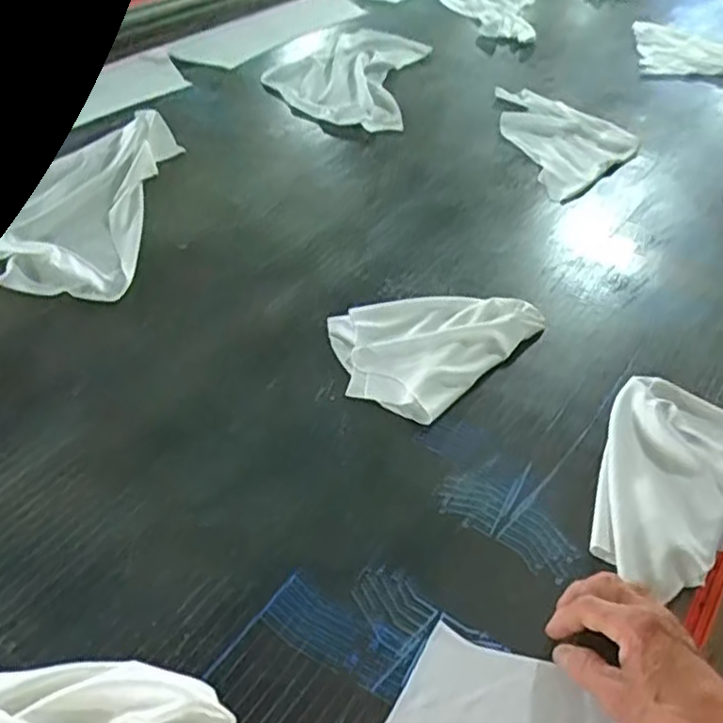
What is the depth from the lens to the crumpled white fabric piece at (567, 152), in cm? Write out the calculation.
Opposite edges: (498, 87), (579, 194)
True size across the line of sight ≈ 20.3 cm
Size in the image = sqrt((579 - 498)^2 + (194 - 87)^2) = 134 px
Focal length ≈ 710 px
Distance from the camera = focal length * true size / size in the image = 710 * 20.3 / 134 = 107.6 cm
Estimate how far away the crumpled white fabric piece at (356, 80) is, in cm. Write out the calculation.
Opposite edges: (260, 80), (431, 48)
True size across the line of sight ≈ 29.0 cm
Size in the image = sqrt((431 - 260)^2 + (80 - 48)^2) = 174 px
Distance from the camera = focal length * true size / size in the image = 710 * 29.0 / 174 = 118.3 cm
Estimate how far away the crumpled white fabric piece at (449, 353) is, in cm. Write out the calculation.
Opposite edges: (331, 347), (544, 316)
True size across the line of sight ≈ 22.5 cm
Size in the image = sqrt((544 - 331)^2 + (347 - 316)^2) = 215 px
Distance from the camera = focal length * true size / size in the image = 710 * 22.5 / 215 = 74.3 cm
